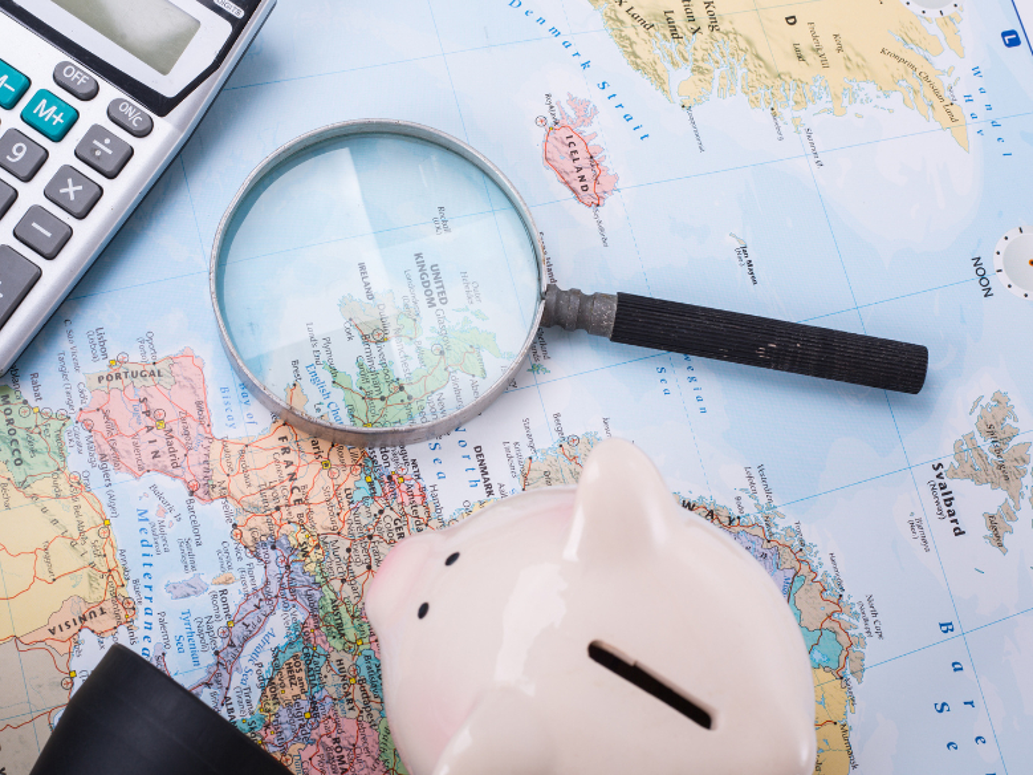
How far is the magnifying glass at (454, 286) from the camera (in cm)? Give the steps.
Opposite edges: (277, 412), (927, 349)
True size ~ 15.9 cm
Size in pixels = sqrt((927 - 277)**2 + (412 - 349)**2) = 653 px
Focal length ~ 2270 px
Depth = focal length * true size / size in pixels = 2270 * 15.9 / 653 = 55.3 cm
